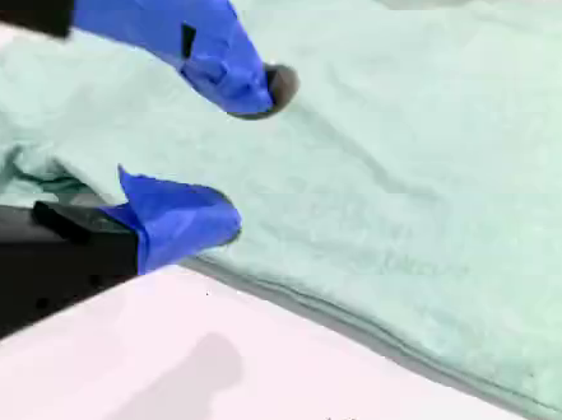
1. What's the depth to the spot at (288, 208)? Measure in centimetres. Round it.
30 cm.
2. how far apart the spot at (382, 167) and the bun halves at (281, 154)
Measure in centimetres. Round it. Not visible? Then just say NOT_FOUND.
NOT_FOUND
